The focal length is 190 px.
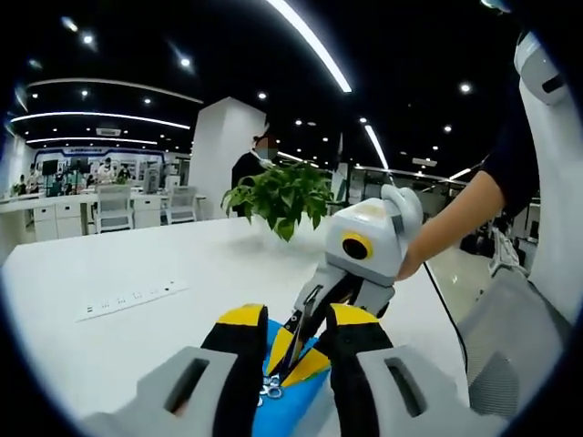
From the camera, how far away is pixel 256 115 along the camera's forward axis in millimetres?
3481

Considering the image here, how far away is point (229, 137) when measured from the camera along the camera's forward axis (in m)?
3.096

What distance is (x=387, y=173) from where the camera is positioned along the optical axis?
5.384m

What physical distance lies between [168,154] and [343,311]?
6239 mm

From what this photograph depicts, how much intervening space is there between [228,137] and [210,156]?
451 mm

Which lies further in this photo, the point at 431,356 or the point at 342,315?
the point at 431,356

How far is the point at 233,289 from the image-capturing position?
15.92 inches

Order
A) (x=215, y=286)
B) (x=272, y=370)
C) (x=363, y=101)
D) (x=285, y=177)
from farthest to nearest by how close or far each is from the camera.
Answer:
(x=363, y=101) → (x=285, y=177) → (x=215, y=286) → (x=272, y=370)

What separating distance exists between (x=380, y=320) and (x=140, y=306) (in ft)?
1.561

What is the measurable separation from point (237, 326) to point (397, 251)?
0.128m

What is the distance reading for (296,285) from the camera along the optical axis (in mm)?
463

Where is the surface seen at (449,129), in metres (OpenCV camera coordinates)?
(3.402, -1.969, 2.876)

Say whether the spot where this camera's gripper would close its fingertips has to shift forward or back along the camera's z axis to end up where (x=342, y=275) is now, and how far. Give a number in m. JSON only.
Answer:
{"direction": "forward", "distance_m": 0.065}

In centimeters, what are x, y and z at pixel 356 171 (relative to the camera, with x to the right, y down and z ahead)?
(191.8, -148.4, 570.9)

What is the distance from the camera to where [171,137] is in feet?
14.351

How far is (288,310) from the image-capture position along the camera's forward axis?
13.81 inches

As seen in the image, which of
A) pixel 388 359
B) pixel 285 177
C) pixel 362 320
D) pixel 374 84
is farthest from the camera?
pixel 374 84

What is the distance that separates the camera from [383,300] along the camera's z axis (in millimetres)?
149

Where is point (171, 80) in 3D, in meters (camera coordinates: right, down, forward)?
(-2.288, -2.556, 2.290)

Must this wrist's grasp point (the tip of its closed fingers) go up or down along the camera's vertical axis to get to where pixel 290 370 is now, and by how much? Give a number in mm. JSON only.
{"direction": "down", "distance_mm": 70}

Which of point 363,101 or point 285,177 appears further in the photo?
point 363,101

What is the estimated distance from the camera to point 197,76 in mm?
2348

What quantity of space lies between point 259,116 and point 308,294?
13.476 ft

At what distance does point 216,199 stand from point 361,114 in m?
3.344

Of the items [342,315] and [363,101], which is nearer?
[342,315]

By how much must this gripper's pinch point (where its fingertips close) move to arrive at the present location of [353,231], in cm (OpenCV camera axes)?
(4.1, -4.9, 2.7)

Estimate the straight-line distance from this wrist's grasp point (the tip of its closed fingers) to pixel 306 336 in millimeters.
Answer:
61
